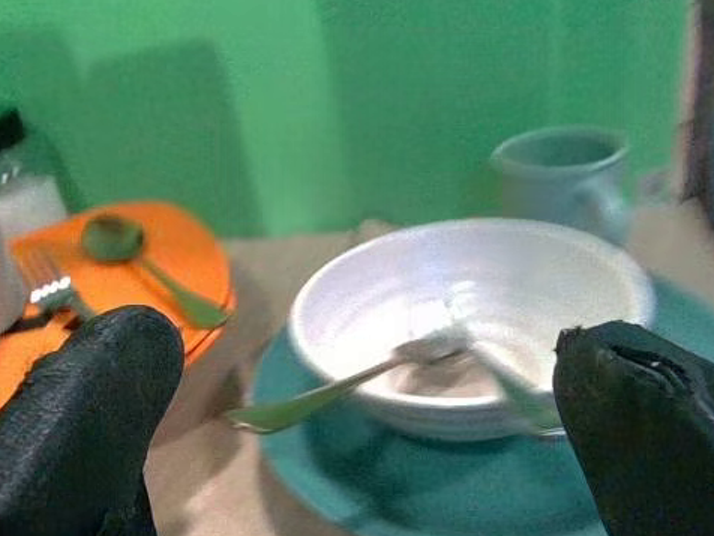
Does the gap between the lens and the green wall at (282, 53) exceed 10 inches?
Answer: yes
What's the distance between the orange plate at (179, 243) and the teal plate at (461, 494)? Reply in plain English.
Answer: It's about 9.6 inches.
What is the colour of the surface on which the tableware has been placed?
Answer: The tableware has been placed on a beige surface.
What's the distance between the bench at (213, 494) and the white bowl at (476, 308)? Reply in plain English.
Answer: Close to 6.8 inches.
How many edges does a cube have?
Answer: Twelve edges.
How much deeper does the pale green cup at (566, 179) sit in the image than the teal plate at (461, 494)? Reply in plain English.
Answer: 4.9 inches, approximately.
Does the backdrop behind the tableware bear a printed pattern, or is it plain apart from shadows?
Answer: The backdrop is plain, with only shadows falling across it.
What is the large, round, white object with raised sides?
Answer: The large, round, white object is a bowl.
